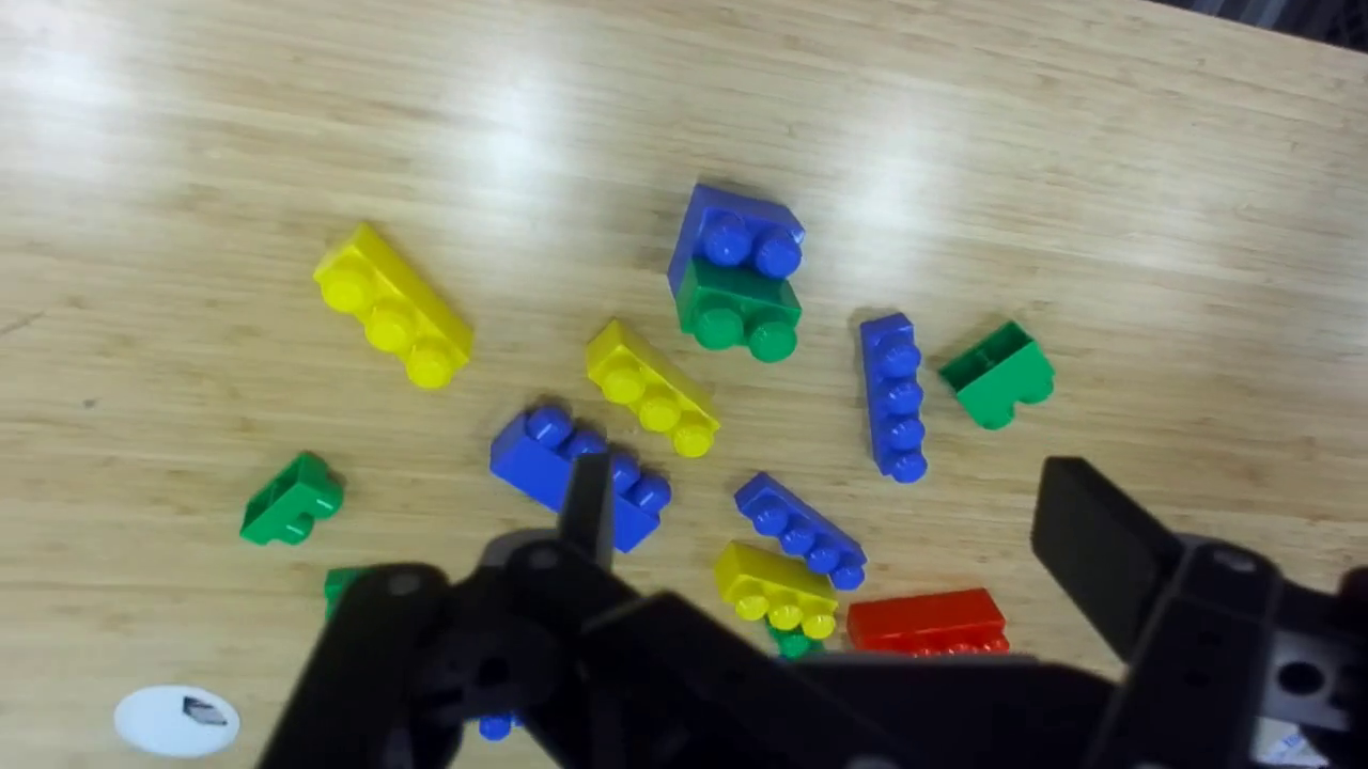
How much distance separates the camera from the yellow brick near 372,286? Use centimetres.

43.9 centimetres

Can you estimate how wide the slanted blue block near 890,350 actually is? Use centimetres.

4.0 centimetres

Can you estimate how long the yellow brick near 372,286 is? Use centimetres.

9.2 centimetres

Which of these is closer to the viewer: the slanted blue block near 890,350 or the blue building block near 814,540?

The slanted blue block

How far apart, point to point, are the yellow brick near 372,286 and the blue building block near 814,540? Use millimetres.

367 millimetres

